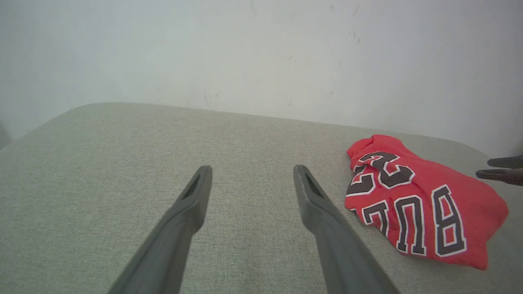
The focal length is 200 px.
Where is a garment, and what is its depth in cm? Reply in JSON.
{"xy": [434, 209], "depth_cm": 19.2}
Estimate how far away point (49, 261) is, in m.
0.167
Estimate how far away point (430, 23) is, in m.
0.538
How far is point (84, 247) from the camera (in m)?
0.180
